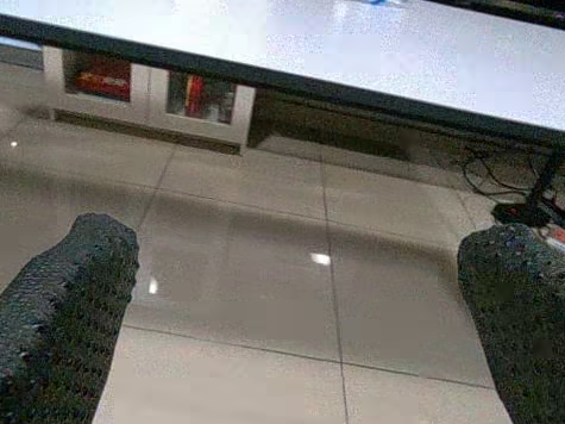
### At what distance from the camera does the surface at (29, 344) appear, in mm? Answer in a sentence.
In camera coordinates, the surface at (29, 344) has a depth of 60 mm.

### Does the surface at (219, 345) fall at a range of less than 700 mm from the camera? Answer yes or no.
no

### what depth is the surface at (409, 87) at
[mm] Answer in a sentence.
Relative to the camera, the surface at (409, 87) sits at a depth of 532 mm.

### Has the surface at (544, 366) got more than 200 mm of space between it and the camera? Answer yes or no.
no

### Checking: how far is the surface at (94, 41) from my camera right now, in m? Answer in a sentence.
Measured from the camera, the surface at (94, 41) is 0.483 m away.

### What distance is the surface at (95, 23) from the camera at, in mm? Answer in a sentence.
The estimated depth of the surface at (95, 23) from the camera is 501 mm.

